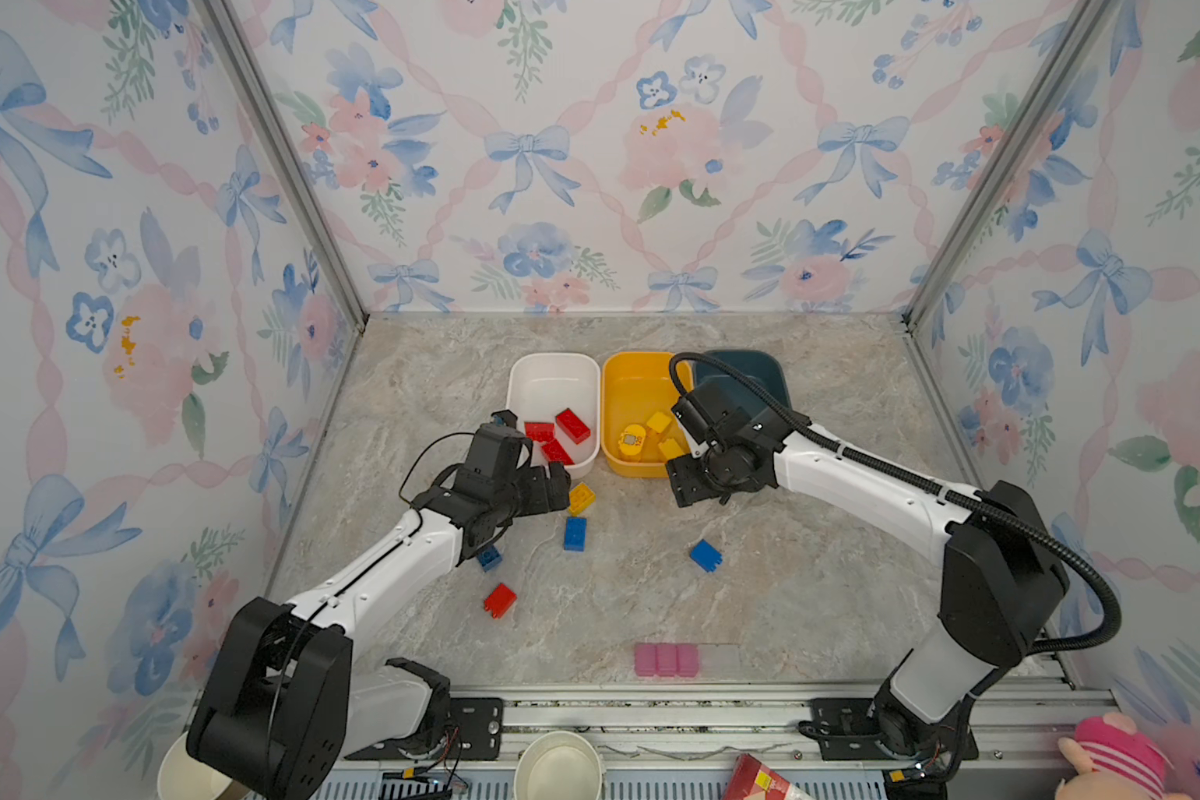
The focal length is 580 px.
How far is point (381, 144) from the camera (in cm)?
97.6
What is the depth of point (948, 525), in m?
0.473
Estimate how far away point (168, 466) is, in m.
0.713
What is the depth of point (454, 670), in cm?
80.6
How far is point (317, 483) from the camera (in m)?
0.991
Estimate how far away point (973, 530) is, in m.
0.460
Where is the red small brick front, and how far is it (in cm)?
(501, 598), 85.8 cm
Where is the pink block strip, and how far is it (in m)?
(650, 659), 0.805 m
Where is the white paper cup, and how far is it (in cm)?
(556, 765), 74.6 cm
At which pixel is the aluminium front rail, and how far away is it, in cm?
(637, 729), 76.9 cm
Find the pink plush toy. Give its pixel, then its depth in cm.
(1120, 765), 67.4 cm
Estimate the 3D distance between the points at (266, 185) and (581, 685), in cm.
91.2
